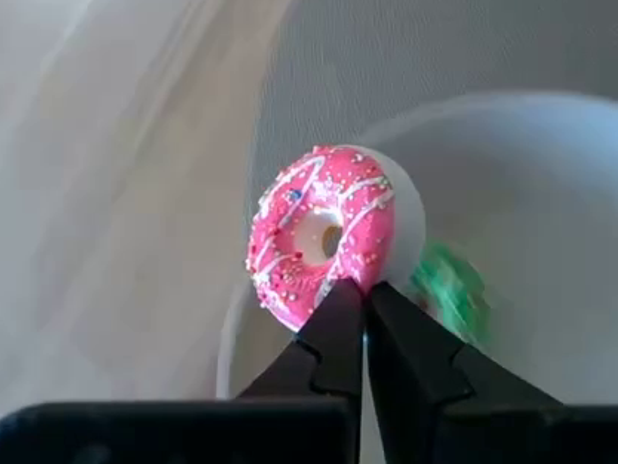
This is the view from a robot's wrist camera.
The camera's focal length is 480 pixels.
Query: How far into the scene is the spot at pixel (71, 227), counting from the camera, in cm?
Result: 23.1cm
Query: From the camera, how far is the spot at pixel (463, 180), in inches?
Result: 7.0in
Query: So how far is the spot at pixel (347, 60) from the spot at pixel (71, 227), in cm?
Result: 15.0cm
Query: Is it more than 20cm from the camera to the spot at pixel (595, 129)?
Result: no
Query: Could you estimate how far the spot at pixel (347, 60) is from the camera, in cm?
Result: 20.8cm
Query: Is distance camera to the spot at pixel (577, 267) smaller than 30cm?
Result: yes
